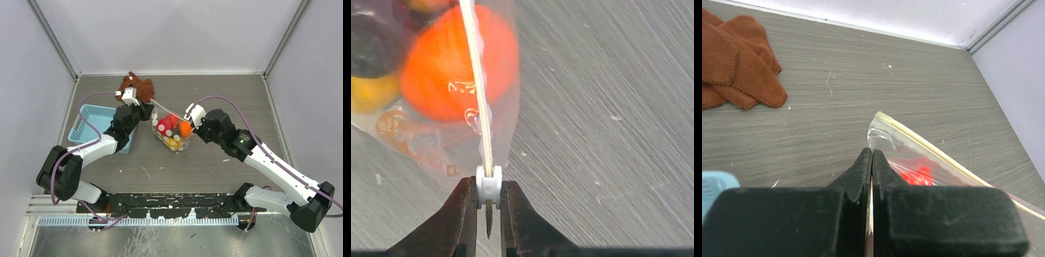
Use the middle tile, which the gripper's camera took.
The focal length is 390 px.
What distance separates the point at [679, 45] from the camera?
45.8 cm, roughly.
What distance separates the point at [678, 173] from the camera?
44.4 cm, roughly.
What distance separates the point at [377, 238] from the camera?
31.9 cm, roughly.
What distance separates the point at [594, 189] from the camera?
40.3 cm, roughly.
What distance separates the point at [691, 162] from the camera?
45.3 cm, roughly.
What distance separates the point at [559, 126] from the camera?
39.3 cm, roughly.
